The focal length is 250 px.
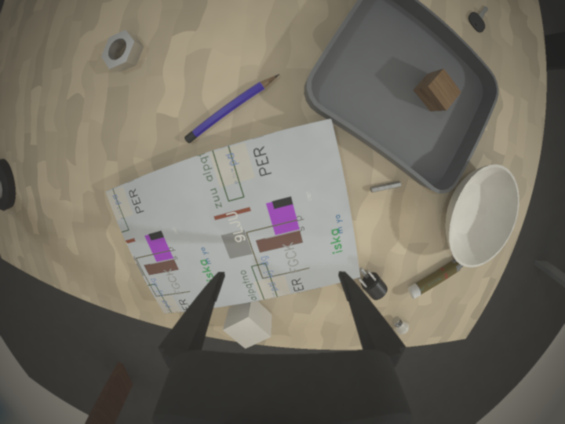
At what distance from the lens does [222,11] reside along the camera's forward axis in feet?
0.593

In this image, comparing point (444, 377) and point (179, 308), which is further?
point (444, 377)

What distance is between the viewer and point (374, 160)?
9.08 inches

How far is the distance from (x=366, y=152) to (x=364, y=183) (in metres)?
0.031

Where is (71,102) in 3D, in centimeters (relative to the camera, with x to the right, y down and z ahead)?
(-26.0, -13.5, 20.1)

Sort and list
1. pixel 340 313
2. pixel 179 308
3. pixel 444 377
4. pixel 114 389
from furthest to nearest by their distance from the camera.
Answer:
pixel 444 377, pixel 114 389, pixel 340 313, pixel 179 308

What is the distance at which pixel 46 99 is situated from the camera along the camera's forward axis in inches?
7.69

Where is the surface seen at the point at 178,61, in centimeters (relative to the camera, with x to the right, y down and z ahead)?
(-10.3, -14.9, 19.7)

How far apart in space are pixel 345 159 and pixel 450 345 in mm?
2010

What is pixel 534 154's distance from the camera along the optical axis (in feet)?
0.723

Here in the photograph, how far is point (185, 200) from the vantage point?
21.8cm

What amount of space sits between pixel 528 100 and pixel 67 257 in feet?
2.355

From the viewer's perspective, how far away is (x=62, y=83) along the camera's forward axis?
0.192 meters

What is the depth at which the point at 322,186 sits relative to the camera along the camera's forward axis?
0.215m

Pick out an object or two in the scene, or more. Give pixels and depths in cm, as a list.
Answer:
- cube [437,90]: 17.6 cm
- book [242,220]: 22.5 cm
- tray [387,81]: 20.2 cm
- bulb [400,325]: 28.4 cm
- block [248,323]: 24.7 cm
- pencil [228,108]: 20.7 cm

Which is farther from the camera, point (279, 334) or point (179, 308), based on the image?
point (279, 334)

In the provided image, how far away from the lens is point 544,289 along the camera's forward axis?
1.299m

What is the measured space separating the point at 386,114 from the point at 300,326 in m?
0.271
